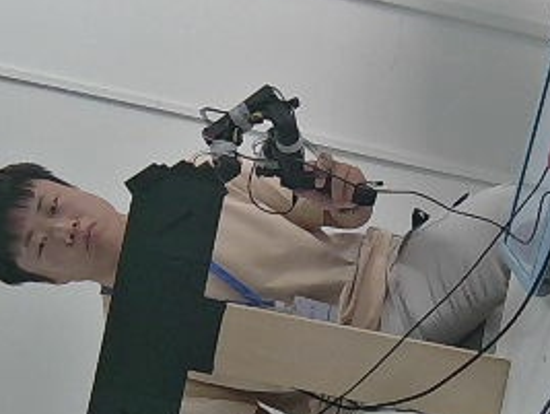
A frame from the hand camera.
Input: Which is farther from the spot the photo was taken from, the surface at (291, 143) or the surface at (470, 21)? Reply in plain English.
Output: As for the surface at (291, 143) and the surface at (470, 21), the farther away is the surface at (470, 21).
Input: Which is farther from the spot the photo was taken from, the surface at (470, 266) or the surface at (215, 83)? Reply in plain English.
Output: As for the surface at (470, 266) and the surface at (215, 83), the farther away is the surface at (215, 83).
Input: Which is farther from the spot the photo was taken from, the surface at (66, 118) or the surface at (246, 211)? Reply in plain English.
Output: As for the surface at (66, 118) and the surface at (246, 211), the farther away is the surface at (66, 118).
Input: Find the real distance, not the image one, between the surface at (66, 118) and the surface at (470, 266). Use feet. Reply in plain English.
Output: The Euclidean distance from the surface at (66, 118) to the surface at (470, 266) measures 4.7 feet.
Input: What's the z-distance of the surface at (419, 169) from the camera (feet)? Reply in plain English.
Output: Relative to the camera, the surface at (419, 169) sits at a depth of 8.7 feet.
